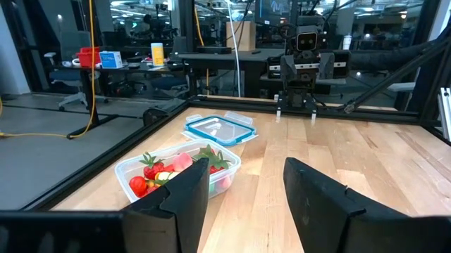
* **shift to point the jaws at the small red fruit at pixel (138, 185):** 13.5 cm to the left, then 12.8 cm down
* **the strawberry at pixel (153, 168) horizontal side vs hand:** left
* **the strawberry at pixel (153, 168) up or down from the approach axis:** down
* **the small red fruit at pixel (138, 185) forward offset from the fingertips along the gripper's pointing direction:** 17.4 cm
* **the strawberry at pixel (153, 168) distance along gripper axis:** 21.1 cm
